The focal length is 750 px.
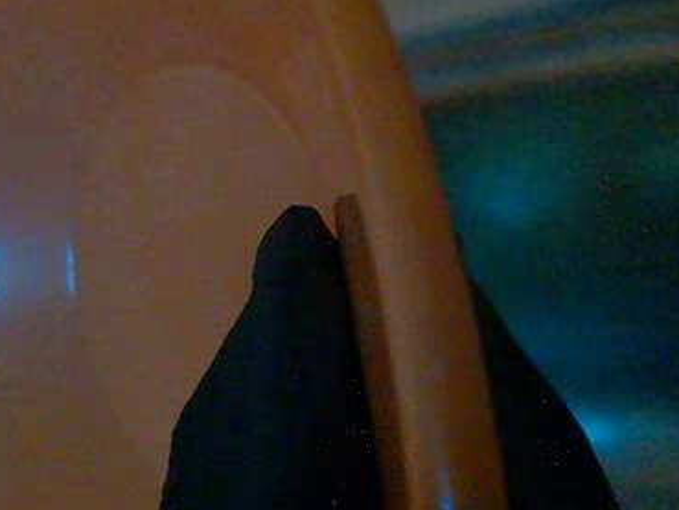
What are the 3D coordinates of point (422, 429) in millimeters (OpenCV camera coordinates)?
(7, 14, 62)

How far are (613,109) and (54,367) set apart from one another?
0.617 feet

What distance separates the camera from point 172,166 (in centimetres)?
13.3

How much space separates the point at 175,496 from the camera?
0.062 m

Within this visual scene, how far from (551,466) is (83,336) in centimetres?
13.4

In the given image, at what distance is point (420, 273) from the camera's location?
0.062 metres

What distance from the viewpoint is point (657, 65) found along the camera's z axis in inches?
9.00

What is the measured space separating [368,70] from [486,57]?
0.193 meters

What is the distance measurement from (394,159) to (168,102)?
0.077m

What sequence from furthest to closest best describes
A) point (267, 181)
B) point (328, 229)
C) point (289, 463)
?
point (267, 181)
point (328, 229)
point (289, 463)

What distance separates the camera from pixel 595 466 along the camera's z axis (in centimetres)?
6.7

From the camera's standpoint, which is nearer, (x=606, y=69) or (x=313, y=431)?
(x=313, y=431)

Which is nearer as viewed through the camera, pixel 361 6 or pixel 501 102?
pixel 361 6

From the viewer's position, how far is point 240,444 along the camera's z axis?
6.2 centimetres

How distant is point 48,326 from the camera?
176 mm

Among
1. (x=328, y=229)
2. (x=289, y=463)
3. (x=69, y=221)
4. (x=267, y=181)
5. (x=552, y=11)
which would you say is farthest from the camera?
(x=552, y=11)

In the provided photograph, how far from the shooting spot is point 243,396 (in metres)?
0.065

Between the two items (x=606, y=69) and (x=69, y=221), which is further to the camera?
(x=606, y=69)

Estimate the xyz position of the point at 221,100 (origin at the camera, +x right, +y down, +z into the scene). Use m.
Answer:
(-0.019, -0.025, 0.118)

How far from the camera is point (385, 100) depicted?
0.063 m

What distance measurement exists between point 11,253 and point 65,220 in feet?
0.068

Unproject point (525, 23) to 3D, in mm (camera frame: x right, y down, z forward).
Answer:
(59, -74, 233)
